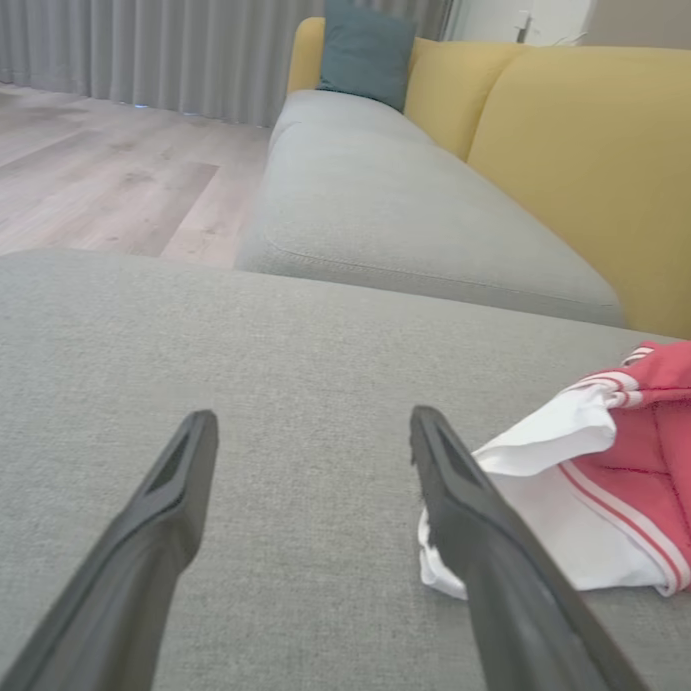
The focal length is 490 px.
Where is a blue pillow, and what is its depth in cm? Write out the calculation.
Location: (366, 36)
Edges: (324, 48), (408, 61)
Span in pixels = sqrt((408 - 324)^2 + (61 - 48)^2) = 85 px
Physical span: about 43.1 cm
Distance = focal length * physical span / span in pixels = 490 * 43.1 / 85 = 248.5 cm
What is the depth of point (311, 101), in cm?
202.7
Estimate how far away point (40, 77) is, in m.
3.302
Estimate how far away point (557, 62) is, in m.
1.113
